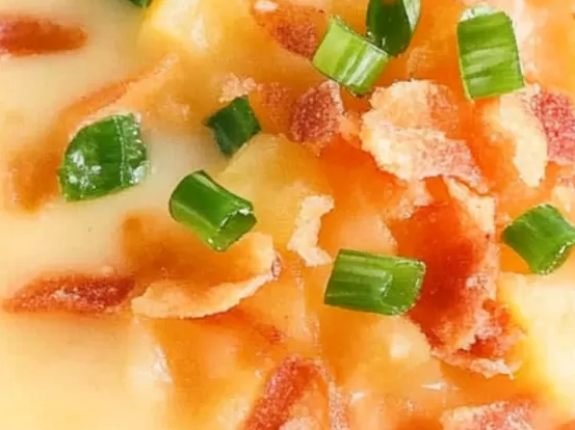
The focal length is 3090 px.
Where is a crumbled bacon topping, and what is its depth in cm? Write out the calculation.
Position in the image: (453, 268)
Opposite edges: (451, 181), (453, 358)
Apparent span = √((453 - 451)² + (358 - 181)²) = 177 px
Actual span ≈ 1.8 cm
Distance from the camera = focal length × actual span / apparent span = 3090 × 1.8 / 177 = 31.4 cm
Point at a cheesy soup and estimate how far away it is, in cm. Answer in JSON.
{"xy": [364, 154], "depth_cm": 31.6}
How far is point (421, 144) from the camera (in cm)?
31.6
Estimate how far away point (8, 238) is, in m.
0.316
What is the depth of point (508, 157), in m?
0.316
